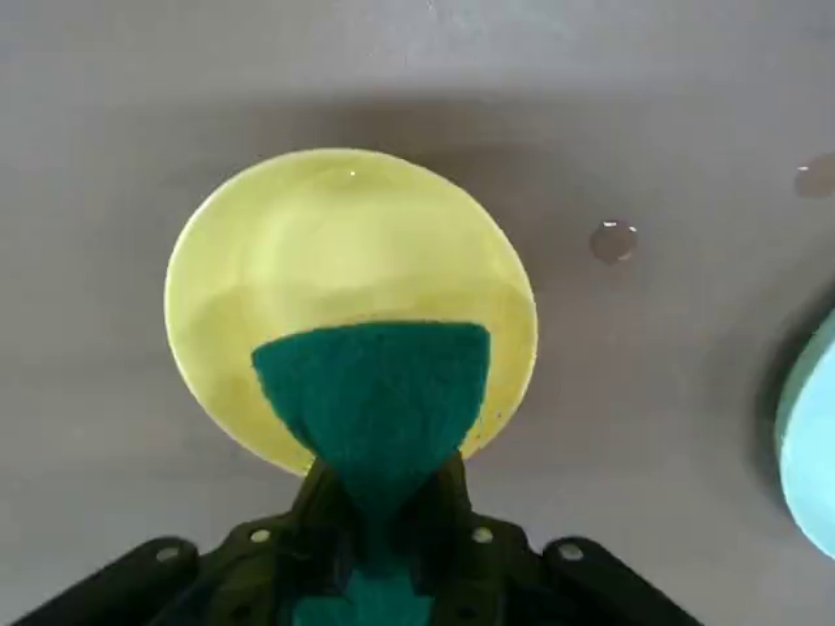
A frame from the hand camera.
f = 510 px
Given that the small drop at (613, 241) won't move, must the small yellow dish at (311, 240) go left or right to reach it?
Right.
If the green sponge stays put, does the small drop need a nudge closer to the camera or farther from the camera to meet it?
Closer.
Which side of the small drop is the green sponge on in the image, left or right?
Left.
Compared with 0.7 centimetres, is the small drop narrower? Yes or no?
No.
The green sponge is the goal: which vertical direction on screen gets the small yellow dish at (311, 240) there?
Down.
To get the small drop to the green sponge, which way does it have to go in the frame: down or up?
Down.
